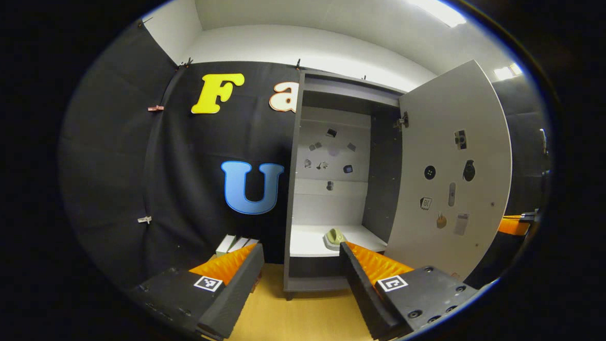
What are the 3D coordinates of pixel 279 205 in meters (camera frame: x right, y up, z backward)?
(-0.127, -0.213, -0.860)

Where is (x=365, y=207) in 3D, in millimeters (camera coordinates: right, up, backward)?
(308, -206, -747)

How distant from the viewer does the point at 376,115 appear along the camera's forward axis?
2.312ft

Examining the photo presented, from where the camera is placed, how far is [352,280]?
0.309 feet

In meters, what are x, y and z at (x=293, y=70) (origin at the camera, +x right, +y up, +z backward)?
(-0.061, 0.734, -0.880)

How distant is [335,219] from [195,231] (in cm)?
77.2

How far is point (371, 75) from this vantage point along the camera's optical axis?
0.952 metres

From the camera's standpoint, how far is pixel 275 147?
2.821ft

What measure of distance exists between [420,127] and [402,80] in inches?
41.14

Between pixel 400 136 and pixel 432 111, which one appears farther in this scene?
pixel 400 136

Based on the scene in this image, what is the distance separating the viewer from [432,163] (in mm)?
339

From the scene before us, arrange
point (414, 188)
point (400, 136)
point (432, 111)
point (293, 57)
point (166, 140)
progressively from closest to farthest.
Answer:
point (432, 111)
point (414, 188)
point (400, 136)
point (166, 140)
point (293, 57)

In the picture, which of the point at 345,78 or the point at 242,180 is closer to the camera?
the point at 345,78

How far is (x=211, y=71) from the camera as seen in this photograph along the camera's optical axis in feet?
2.413

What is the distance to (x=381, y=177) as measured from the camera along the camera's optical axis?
0.635 meters

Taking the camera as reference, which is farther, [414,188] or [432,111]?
[414,188]

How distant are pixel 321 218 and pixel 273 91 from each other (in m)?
0.834

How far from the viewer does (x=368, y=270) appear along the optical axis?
91 millimetres

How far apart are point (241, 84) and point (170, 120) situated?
0.486m

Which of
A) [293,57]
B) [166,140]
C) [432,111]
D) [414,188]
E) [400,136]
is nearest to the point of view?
[432,111]

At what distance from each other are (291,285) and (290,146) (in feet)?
2.481

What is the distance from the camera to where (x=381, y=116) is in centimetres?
65.9

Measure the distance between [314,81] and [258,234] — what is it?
0.871m
